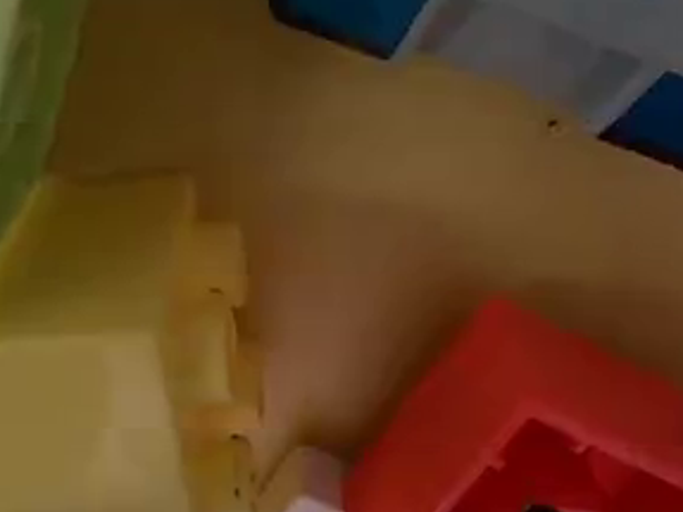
Query: Nearer to camera: the point at 153,358, or the point at 227,148?
Options: the point at 153,358 | the point at 227,148
Result: the point at 153,358
Query: Estimate the true distance between the red hollow plastic block at 539,482 and the point at 460,477.
Result: 1.0 centimetres
Query: Need depth of the red hollow plastic block at 539,482 from the camera.
Options: 9.8 centimetres | 35.1 centimetres | 18.5 centimetres
Result: 9.8 centimetres
Query: Tell me the distance from the camera to the point at 53,148.
Options: 9.8 centimetres | 5.8 centimetres
Result: 9.8 centimetres
Query: What distance is the point at 643,8 from the camera at?
Options: 13.7 centimetres | 4.4 centimetres | 7.7 centimetres
Result: 7.7 centimetres
Query: Could you estimate how far the point at 510,256 is from the camera?
Options: 6.0 centimetres | 19.6 centimetres | 3.3 centimetres | 10.8 centimetres
Result: 10.8 centimetres
Query: What's the distance between the point at 227,148 and the point at 643,8?
Options: 7.9 centimetres | 14.2 centimetres | 25.5 centimetres | 4.4 centimetres
Result: 4.4 centimetres
Query: From where this photo was taken, how far away is the point at 517,163?
Options: 42.1 centimetres | 10.3 centimetres | 26.3 centimetres | 16.5 centimetres
Result: 10.3 centimetres
